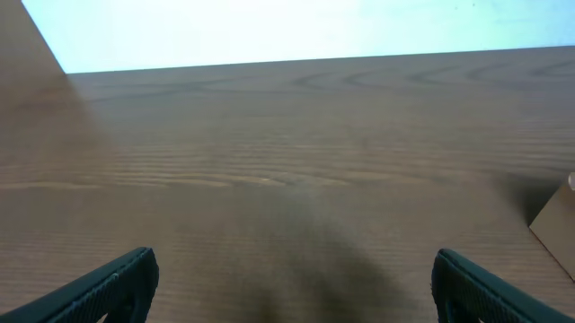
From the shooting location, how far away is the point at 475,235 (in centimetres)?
25.9

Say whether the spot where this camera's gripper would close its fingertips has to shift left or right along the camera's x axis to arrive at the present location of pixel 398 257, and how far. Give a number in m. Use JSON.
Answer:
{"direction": "right", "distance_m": 0.094}

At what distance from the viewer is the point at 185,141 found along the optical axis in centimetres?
40.0

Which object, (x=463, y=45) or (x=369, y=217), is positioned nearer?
(x=369, y=217)

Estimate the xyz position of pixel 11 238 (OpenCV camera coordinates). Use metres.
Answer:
(-0.285, 0.078, 0.296)

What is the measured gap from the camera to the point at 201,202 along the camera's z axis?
313 millimetres

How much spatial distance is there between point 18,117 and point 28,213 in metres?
0.277

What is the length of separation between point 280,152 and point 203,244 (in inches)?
5.74

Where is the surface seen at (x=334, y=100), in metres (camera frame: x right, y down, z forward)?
(0.069, -0.094, 0.449)

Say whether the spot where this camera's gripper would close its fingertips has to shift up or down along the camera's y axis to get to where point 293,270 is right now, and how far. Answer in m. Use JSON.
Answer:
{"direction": "down", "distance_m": 0.059}

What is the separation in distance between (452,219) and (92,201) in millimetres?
380

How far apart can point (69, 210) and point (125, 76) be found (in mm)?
358

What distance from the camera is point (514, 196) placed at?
0.289 m

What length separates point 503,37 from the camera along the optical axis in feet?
1.685

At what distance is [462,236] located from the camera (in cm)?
26.0

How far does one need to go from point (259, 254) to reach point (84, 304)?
20.2cm

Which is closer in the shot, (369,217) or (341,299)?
(341,299)

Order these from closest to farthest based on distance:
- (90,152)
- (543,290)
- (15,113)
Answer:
(543,290), (90,152), (15,113)

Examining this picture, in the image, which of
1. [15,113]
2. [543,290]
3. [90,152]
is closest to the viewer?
[543,290]

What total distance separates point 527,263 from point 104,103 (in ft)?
2.005

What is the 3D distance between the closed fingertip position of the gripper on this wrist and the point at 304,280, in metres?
0.159

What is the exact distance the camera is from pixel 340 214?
287 mm

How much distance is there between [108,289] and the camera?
75 millimetres

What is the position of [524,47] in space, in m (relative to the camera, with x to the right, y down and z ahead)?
(0.426, -0.209, 0.525)

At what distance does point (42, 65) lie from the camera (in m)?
0.575

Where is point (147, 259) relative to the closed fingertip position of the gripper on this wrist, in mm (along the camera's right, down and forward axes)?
(-47, -1, 2)

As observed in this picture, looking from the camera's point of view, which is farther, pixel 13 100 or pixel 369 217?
pixel 13 100
